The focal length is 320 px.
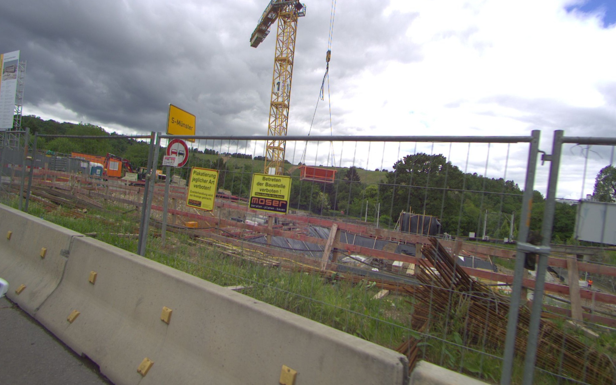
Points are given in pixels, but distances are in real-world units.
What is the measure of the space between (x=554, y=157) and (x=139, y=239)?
7512 millimetres

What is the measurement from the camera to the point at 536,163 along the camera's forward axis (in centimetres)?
172

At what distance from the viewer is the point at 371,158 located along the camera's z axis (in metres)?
2.27

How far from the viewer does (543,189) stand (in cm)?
175

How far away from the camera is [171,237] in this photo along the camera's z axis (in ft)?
28.1

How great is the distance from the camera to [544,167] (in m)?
1.66

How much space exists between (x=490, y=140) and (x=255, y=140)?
1793 millimetres

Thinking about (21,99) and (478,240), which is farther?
(478,240)

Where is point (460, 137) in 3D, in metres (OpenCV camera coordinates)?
(0.93, -0.32, 1.96)

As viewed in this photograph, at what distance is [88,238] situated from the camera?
21.0 ft

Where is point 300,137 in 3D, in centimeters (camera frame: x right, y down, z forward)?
(-6, -42, 255)

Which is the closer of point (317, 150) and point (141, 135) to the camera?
point (317, 150)

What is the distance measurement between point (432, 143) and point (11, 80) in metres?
32.3

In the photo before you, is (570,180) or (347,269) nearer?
(570,180)

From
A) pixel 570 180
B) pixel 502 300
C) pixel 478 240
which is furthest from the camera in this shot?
pixel 478 240

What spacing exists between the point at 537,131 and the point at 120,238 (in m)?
6.51

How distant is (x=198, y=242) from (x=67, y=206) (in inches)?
193

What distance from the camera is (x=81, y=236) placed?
19.6 ft

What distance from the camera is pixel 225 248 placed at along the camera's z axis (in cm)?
857

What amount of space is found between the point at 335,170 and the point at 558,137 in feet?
81.8

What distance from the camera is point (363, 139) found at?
2.28 metres

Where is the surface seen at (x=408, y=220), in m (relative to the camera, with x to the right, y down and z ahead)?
(16.12, 4.36, 51.61)

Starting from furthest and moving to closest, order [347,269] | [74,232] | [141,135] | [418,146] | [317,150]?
[347,269] → [74,232] → [141,135] → [317,150] → [418,146]
